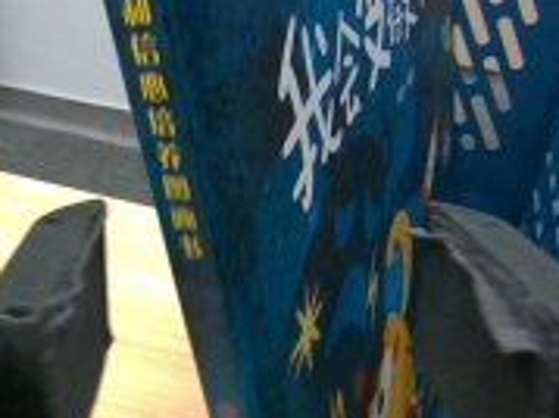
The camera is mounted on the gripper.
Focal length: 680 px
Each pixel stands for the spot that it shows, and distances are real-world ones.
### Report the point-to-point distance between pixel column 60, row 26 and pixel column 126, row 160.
366 mm

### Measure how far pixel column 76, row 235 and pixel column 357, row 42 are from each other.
88 mm

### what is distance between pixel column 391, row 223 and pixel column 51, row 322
141 mm

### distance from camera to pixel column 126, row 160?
1641 mm

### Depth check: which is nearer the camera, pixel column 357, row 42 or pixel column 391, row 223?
pixel column 357, row 42

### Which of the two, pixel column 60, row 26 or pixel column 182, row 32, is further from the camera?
pixel column 60, row 26

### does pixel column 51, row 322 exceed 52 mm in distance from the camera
yes

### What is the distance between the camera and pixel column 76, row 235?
85 mm

